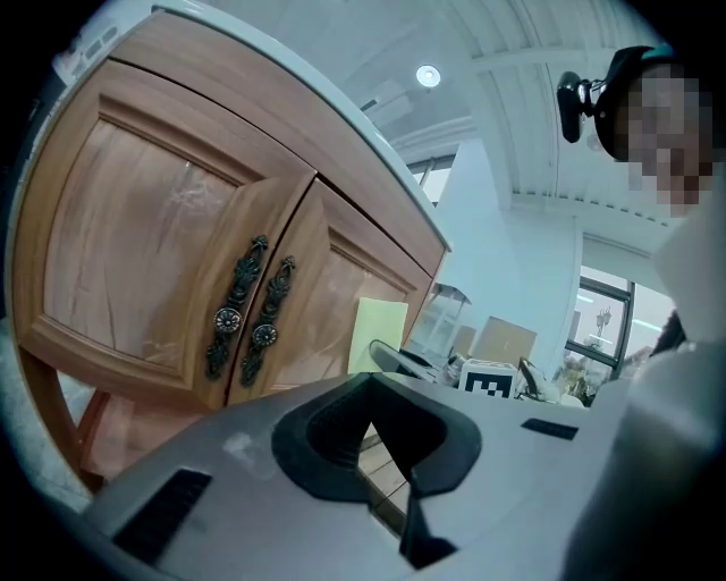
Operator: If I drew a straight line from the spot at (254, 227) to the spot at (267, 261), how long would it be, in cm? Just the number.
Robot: 3.1
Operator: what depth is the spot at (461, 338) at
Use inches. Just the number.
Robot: 79.4
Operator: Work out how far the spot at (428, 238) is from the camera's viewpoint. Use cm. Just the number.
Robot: 28.2
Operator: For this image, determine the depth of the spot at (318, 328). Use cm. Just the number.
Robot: 19.9
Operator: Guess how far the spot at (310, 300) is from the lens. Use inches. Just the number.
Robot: 7.1
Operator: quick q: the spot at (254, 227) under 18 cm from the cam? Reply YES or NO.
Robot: YES.
